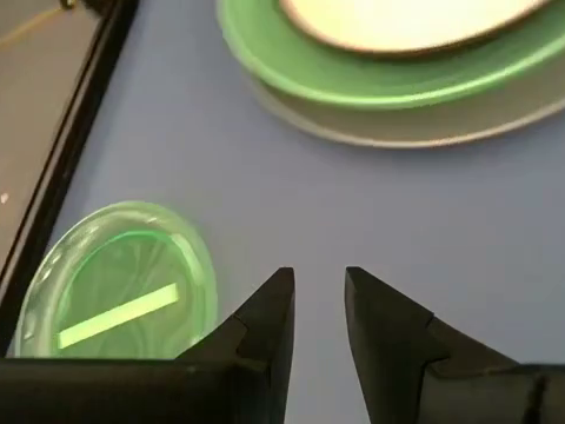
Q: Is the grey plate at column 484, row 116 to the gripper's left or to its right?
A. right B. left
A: A. right
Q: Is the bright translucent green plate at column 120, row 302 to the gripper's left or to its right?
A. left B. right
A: A. left
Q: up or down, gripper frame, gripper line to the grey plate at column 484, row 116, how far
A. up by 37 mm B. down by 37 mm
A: A. up by 37 mm
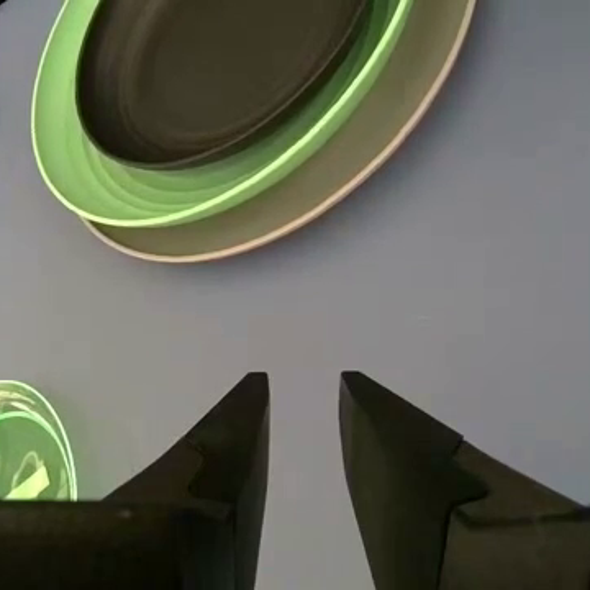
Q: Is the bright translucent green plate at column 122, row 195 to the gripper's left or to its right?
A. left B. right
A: A. left
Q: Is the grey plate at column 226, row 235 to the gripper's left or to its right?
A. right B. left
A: B. left
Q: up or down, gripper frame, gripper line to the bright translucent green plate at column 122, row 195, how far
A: up by 10 mm
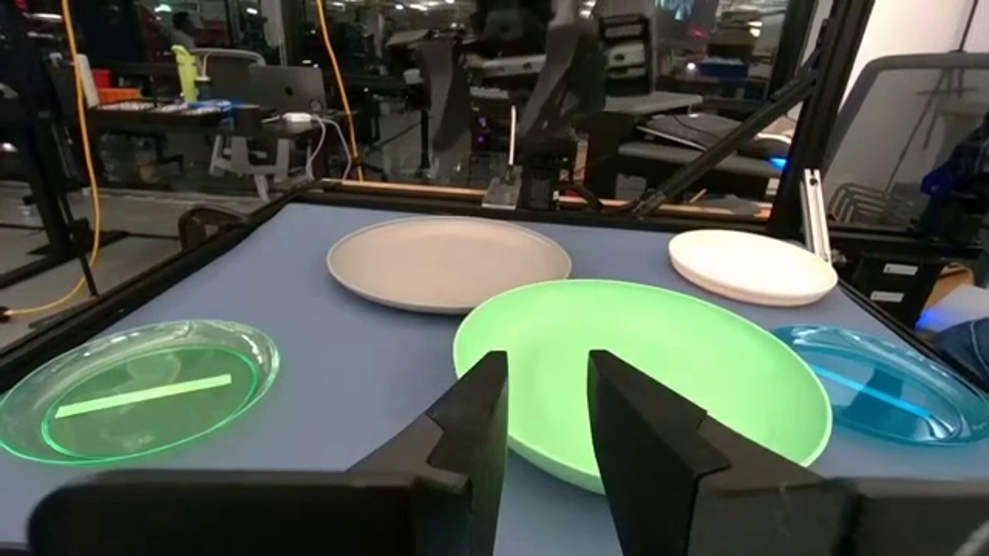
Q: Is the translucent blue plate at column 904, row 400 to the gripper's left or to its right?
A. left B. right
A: B. right
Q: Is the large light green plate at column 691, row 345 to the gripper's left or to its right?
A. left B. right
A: B. right
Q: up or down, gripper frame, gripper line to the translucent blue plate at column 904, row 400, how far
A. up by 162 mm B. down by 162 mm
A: B. down by 162 mm
